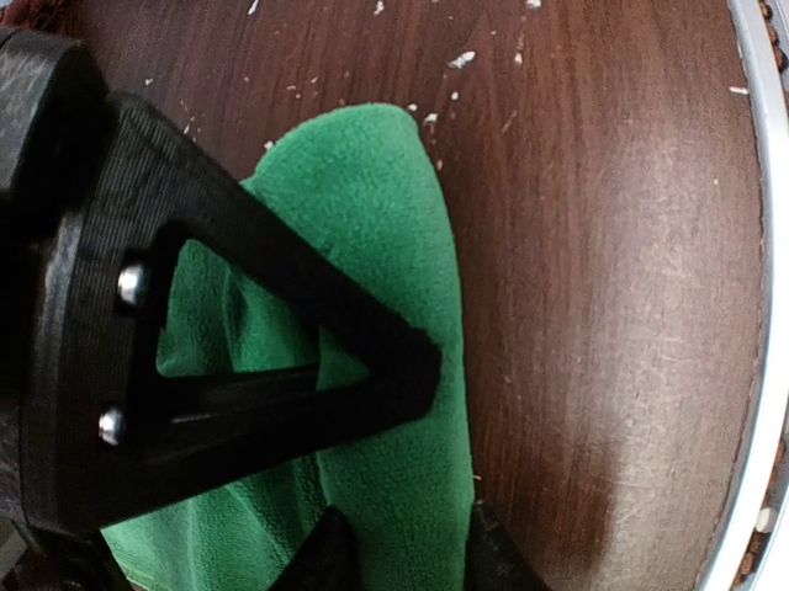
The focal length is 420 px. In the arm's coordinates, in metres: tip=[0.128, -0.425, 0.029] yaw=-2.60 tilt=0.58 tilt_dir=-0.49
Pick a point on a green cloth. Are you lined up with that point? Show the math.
Green cloth: at (349, 179)
Spot straight below the gripper: (409, 522)
Offset right in the image: about -0.010 m
Offset up in the image: about 0.082 m
Image right, in the arm's axes = (cos(yaw), sin(yaw)) = (cos(-2.60), sin(-2.60)) = (-0.857, -0.516)
Image up, in the arm's axes = (-sin(yaw), cos(yaw)) = (0.516, -0.857)
Move = offset right * image right + offset up * image up = -0.010 * (-0.857, -0.516) + 0.082 * (0.516, -0.857) = (0.051, -0.065) m
Target = tip + move = (0.128, -0.425) + (0.051, -0.065) = (0.179, -0.490) m
Length of the move = sqrt(0.051^2 + (-0.065)^2) = 0.083 m
Lined up (within 0.02 m)? 0.083 >= 0.02, so no
